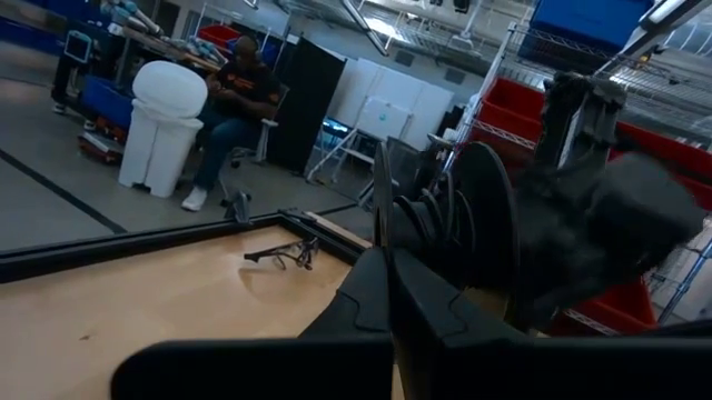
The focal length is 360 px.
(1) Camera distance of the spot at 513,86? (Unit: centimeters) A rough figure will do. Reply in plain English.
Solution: The spot at 513,86 is at a depth of 182 centimeters.
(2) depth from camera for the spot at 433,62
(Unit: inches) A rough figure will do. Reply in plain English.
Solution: From where the picture was taken, the spot at 433,62 is about 192 inches away.
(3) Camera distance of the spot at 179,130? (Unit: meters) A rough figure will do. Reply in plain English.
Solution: Relative to the camera, the spot at 179,130 sits at a depth of 2.42 meters.
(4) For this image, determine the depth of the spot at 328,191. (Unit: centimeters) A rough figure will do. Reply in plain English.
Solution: From the lens, the spot at 328,191 is about 432 centimeters away.
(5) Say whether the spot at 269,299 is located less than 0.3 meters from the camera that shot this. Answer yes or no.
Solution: No
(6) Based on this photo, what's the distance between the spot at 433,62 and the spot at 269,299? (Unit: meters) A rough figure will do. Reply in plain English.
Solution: The estimated distance from the spot at 269,299 to the spot at 433,62 is 5.00 meters.
